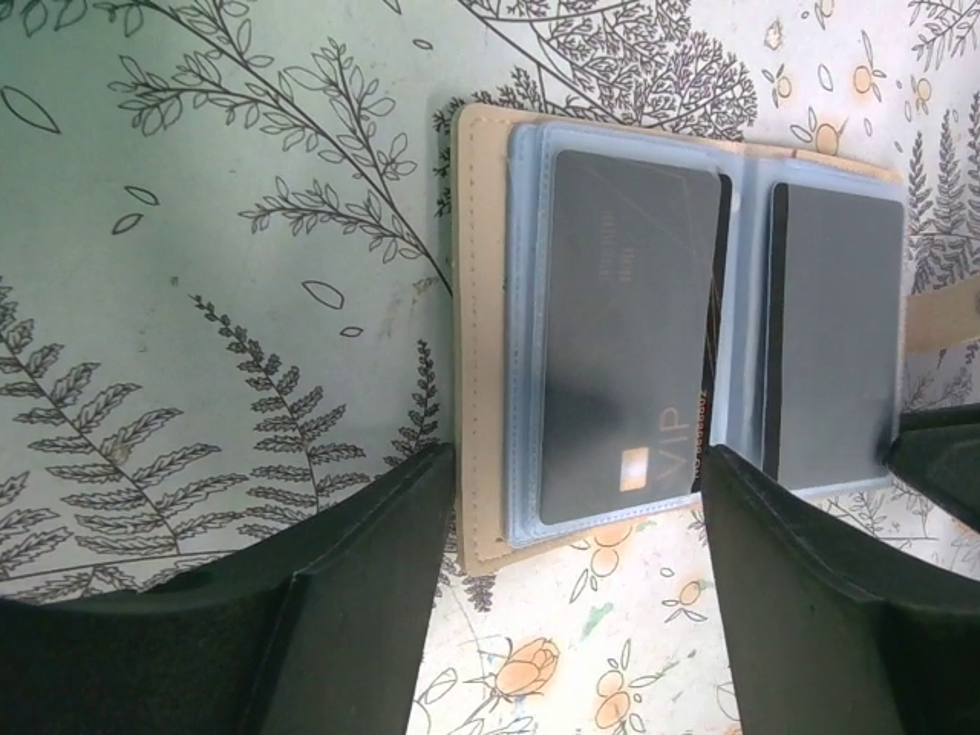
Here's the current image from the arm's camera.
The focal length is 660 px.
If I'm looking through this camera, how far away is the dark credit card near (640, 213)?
About 0.152 meters.

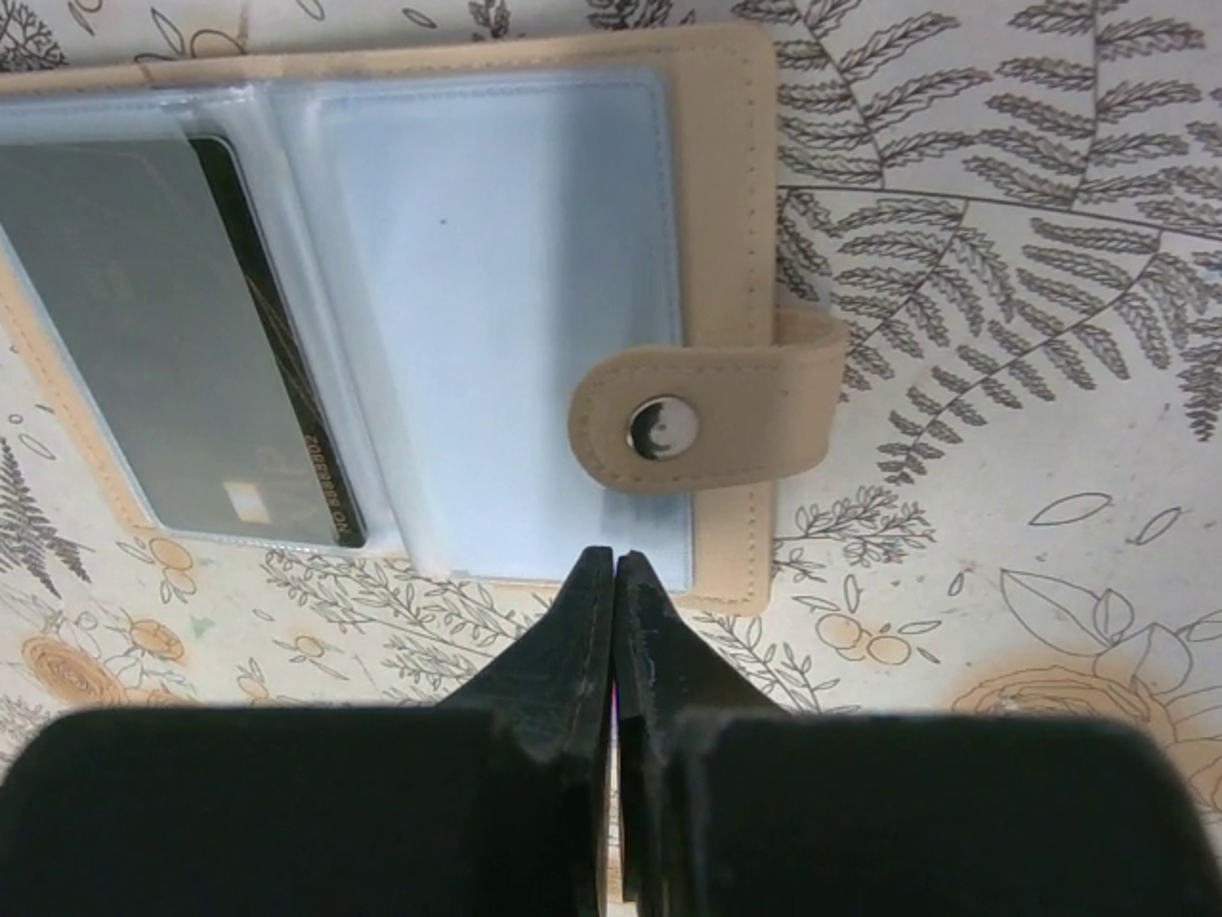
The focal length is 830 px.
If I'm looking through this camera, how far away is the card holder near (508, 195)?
About 0.124 meters.

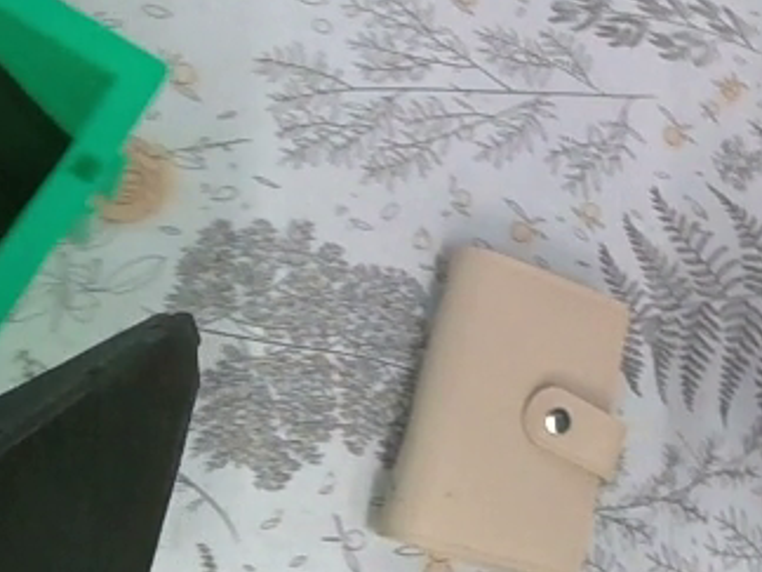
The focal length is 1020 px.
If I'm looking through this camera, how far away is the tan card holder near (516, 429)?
About 0.353 meters.

